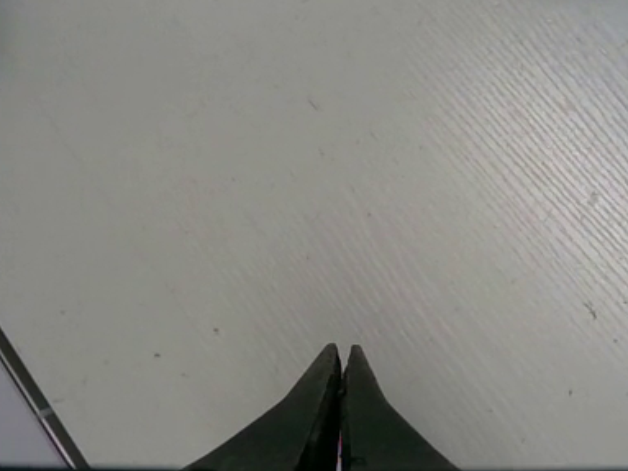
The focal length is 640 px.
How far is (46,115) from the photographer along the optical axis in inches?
14.38

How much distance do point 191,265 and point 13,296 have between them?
4.24 inches

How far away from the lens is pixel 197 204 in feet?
1.089

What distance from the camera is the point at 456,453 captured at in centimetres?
28.0

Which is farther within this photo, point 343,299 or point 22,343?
point 22,343

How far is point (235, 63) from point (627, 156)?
192mm

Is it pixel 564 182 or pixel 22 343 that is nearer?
pixel 564 182

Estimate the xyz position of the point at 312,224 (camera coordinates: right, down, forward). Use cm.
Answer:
(0.0, -0.5, 31.2)

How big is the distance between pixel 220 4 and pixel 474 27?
5.09 inches

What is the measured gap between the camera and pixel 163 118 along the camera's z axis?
34.3 centimetres

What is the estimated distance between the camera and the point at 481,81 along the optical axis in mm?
294

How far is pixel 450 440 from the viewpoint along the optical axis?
28.1 cm

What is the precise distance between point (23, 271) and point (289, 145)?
0.538ft

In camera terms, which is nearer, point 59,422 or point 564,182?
point 564,182

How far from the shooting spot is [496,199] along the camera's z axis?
28.6 centimetres

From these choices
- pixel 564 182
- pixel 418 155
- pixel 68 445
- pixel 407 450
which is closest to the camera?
pixel 407 450

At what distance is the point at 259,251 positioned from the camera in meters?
0.319

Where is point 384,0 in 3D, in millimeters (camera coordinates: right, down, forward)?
(34, -111, 312)

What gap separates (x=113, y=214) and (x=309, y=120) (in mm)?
115

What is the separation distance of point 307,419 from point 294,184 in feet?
0.735

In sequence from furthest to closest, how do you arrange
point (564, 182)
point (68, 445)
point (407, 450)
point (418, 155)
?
point (68, 445), point (418, 155), point (564, 182), point (407, 450)

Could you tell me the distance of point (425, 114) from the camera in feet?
0.985

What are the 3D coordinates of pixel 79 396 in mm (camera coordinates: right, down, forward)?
(-123, 85, 343)
